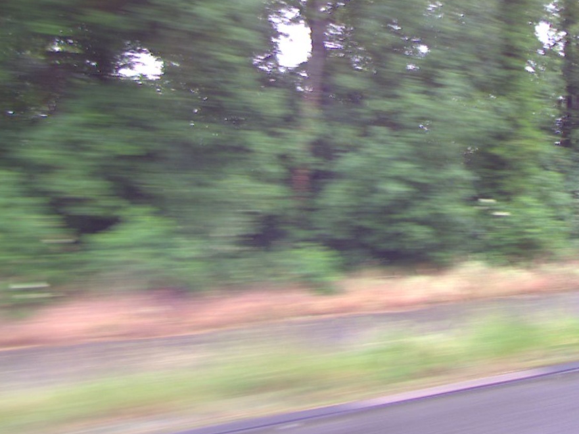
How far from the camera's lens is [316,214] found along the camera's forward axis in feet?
48.7

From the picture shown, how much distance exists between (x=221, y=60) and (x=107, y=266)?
5656mm

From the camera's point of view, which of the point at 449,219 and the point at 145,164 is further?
the point at 449,219

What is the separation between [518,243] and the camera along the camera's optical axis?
14464 mm

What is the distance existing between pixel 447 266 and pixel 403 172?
228cm

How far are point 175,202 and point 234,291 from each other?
1.88 meters

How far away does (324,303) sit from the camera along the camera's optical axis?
1027cm

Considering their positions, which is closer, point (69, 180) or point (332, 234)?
point (69, 180)

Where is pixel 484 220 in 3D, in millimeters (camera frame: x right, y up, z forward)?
(4720, -71, 15476)

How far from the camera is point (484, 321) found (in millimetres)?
7263

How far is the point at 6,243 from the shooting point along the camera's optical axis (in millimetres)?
9167

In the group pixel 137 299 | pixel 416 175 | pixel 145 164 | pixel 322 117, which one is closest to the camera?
pixel 137 299

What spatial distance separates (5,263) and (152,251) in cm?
206

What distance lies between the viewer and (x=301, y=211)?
59.8 feet

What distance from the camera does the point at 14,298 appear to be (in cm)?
908

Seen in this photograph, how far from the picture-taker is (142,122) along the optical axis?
36.7 feet

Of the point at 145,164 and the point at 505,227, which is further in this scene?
the point at 505,227

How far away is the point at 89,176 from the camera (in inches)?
402

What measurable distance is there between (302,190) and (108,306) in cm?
973

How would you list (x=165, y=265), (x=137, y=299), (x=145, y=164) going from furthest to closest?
(x=145, y=164) → (x=165, y=265) → (x=137, y=299)

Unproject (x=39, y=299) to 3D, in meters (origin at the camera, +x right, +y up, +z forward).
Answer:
(-3.48, -1.11, 9.24)

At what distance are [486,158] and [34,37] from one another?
11155mm

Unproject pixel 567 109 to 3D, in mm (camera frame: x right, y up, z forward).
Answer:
(15642, 5783, 35586)
